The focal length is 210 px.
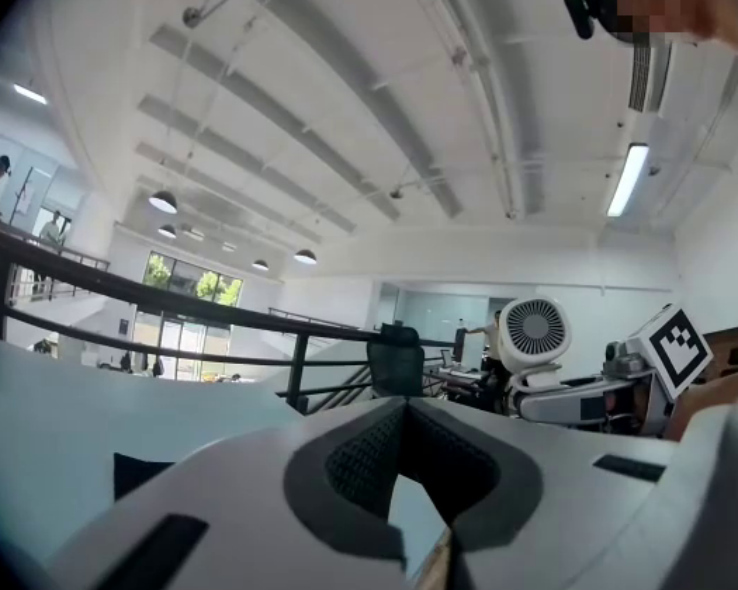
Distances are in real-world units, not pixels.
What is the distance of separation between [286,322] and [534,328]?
44.62 inches

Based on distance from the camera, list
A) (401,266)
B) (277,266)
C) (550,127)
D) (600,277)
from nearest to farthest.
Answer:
(550,127)
(600,277)
(401,266)
(277,266)

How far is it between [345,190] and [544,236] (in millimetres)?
4229

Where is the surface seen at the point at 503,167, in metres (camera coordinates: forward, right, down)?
(2.291, 1.811, -1.790)

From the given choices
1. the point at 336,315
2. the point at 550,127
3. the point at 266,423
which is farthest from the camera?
the point at 336,315

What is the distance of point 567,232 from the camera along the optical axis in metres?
2.723

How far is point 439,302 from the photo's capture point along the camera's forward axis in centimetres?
594.3

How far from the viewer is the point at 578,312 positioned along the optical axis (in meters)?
2.421

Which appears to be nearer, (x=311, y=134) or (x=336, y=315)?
(x=311, y=134)

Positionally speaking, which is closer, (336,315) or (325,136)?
(325,136)

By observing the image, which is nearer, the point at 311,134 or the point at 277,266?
the point at 311,134

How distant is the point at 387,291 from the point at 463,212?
3.073 m

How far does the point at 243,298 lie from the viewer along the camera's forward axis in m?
7.162

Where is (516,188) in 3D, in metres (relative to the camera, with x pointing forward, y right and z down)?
(2.553, 2.211, -1.656)

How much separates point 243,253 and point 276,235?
1310 mm

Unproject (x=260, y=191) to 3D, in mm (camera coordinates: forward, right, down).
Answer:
(4807, -2750, -2529)

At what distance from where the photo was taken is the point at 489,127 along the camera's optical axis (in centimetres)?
182.0

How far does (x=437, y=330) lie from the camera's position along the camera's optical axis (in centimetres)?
570.9

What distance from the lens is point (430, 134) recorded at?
247.5cm

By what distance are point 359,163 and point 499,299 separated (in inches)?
186.09

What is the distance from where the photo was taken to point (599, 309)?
2181 mm

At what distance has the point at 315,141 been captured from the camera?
3226 millimetres

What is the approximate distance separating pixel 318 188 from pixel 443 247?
3.174m
